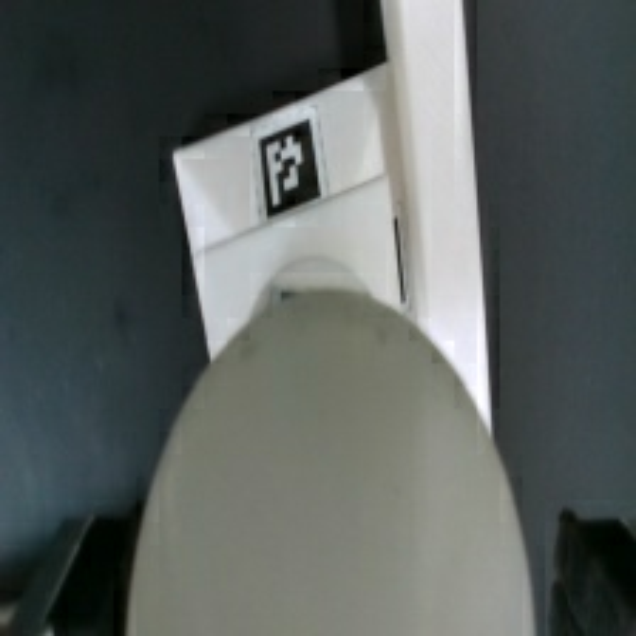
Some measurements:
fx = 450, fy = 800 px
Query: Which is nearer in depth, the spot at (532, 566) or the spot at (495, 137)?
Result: The spot at (495, 137) is closer.
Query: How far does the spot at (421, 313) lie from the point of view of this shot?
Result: Somewhere near 17.5 centimeters.
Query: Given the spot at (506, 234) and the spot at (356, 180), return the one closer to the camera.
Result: The spot at (356, 180) is closer.
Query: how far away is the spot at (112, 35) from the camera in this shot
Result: I'd say 17.0 centimeters.
